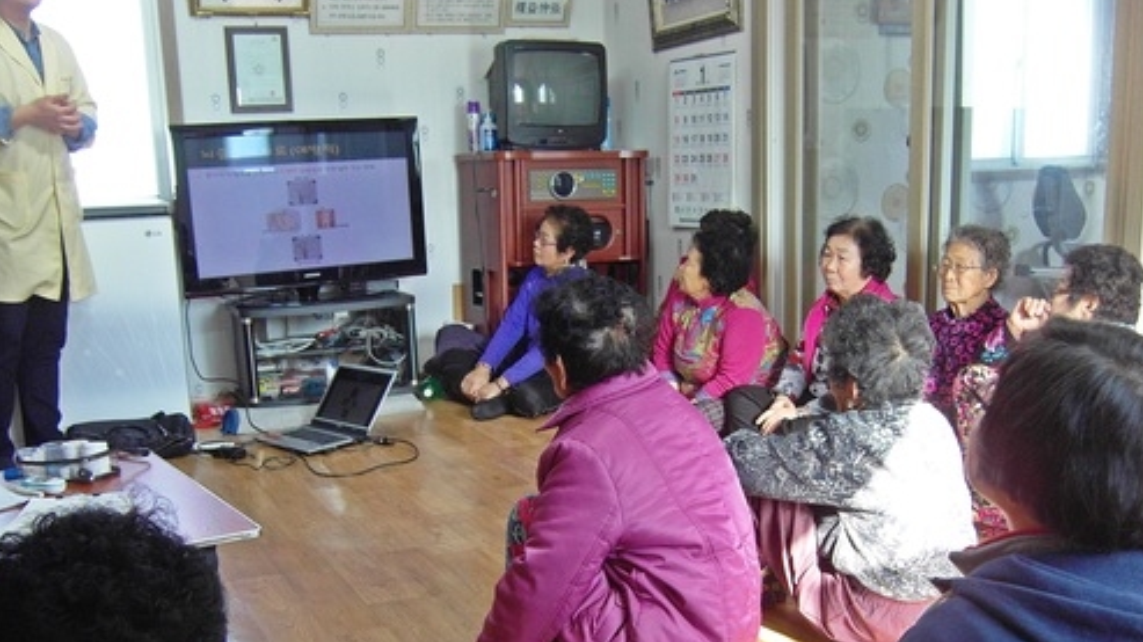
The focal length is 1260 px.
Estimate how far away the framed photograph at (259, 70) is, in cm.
537.1
